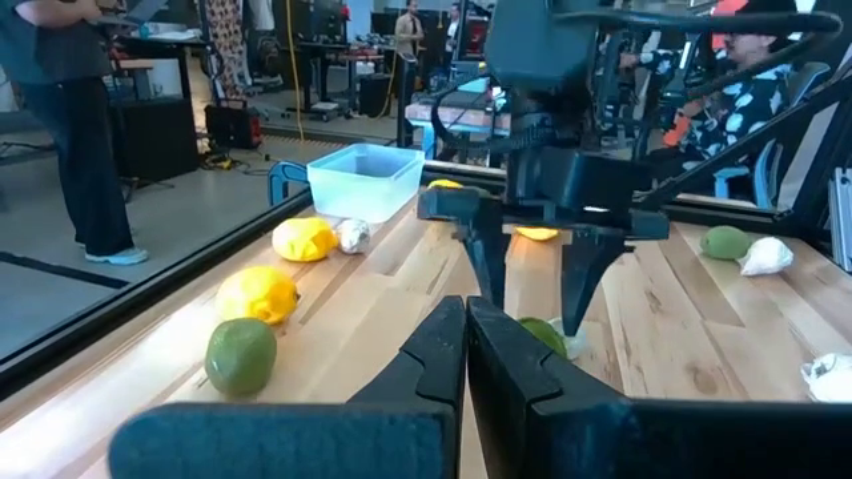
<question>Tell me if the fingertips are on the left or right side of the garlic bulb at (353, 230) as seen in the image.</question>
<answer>Right</answer>
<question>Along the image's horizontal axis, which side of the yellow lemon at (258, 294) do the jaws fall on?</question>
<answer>Right</answer>
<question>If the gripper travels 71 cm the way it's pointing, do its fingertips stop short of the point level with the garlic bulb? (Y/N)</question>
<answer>N</answer>
